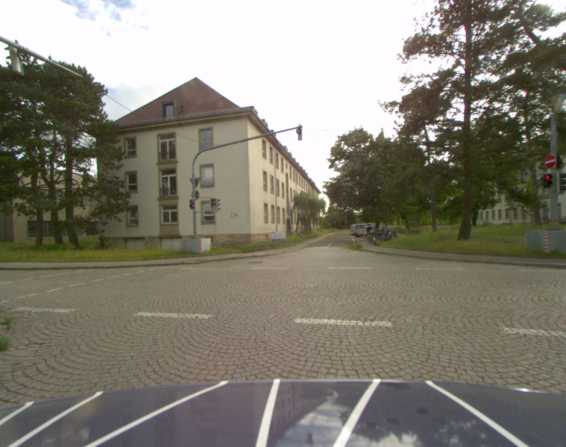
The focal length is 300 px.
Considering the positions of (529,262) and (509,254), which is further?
(509,254)

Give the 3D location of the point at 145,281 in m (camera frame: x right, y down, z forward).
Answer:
(-4.65, 1.94, 9.84)

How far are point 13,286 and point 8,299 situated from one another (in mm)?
2548

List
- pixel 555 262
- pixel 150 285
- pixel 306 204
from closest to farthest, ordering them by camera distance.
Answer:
pixel 150 285
pixel 555 262
pixel 306 204

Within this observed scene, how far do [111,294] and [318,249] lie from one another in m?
15.7

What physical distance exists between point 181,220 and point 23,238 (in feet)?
70.7

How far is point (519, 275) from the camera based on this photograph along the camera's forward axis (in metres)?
9.59

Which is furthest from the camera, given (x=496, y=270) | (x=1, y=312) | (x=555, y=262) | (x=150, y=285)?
(x=555, y=262)

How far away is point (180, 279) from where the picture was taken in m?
9.79

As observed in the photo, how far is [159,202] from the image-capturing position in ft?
95.3

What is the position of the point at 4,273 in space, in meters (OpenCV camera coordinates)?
(-13.47, 2.39, 13.96)

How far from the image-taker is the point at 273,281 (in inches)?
367

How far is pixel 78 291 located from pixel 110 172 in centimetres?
2609

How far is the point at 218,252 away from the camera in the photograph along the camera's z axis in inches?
734

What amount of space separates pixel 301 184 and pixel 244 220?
100 feet

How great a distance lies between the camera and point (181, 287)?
8.52 m

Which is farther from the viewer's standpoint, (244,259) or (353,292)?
(244,259)

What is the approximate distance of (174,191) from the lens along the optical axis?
31803 millimetres

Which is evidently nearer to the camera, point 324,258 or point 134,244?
point 324,258

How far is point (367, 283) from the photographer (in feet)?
28.3

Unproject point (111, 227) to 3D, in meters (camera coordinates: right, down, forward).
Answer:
(-17.71, 0.42, 30.23)

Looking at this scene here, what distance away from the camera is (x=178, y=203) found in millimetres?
28543

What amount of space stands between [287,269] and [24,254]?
20.5 m
